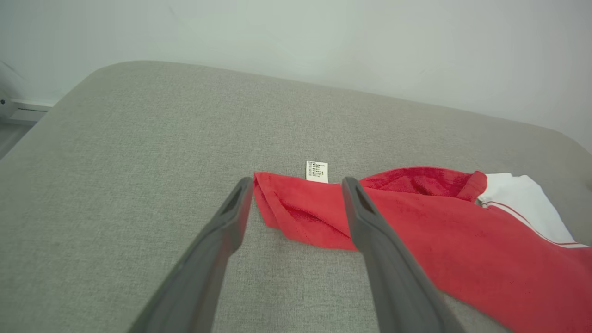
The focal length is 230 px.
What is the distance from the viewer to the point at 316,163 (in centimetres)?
25.6

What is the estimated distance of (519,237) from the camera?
0.215m

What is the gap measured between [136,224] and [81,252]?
43 millimetres

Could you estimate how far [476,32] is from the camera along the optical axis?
46.3 cm

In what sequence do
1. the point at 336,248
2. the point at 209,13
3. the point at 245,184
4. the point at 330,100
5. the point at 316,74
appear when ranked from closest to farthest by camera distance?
1. the point at 245,184
2. the point at 336,248
3. the point at 330,100
4. the point at 209,13
5. the point at 316,74

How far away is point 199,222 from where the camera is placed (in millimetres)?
197

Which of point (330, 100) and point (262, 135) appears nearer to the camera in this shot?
point (262, 135)

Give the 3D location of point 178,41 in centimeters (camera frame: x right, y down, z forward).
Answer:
(-25.1, -25.8, 48.2)

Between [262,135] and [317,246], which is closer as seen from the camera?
[317,246]

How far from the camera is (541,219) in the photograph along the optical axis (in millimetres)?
250

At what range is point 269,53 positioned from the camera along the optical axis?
19.78 inches

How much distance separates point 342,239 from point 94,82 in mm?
402

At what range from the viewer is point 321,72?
53.6 cm

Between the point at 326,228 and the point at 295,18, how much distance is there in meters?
0.429

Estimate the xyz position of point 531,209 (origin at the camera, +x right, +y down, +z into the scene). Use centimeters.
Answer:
(28.2, 5.9, 25.3)

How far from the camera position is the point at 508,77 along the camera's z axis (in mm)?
537

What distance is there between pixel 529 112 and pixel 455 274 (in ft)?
2.387

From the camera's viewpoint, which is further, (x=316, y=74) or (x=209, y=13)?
(x=316, y=74)

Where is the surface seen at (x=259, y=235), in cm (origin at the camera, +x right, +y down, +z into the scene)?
(-3.1, 6.7, 19.9)

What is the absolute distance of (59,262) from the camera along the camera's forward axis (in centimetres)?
16.4

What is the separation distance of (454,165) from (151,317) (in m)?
0.356

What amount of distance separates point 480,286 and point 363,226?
20.1 cm

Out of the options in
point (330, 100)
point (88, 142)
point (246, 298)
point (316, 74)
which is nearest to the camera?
point (246, 298)
